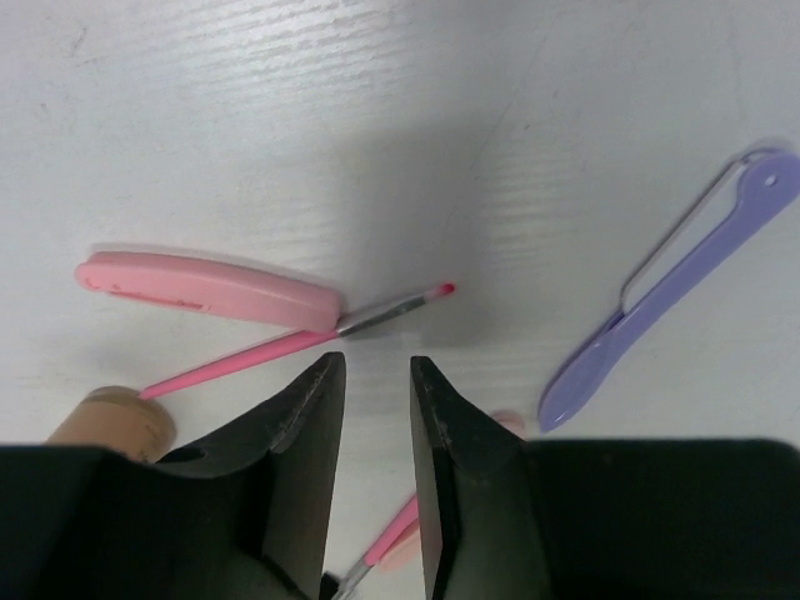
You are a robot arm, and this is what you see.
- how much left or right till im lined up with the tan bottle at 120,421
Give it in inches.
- Left by 3 in
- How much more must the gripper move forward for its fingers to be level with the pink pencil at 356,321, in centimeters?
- 1 cm
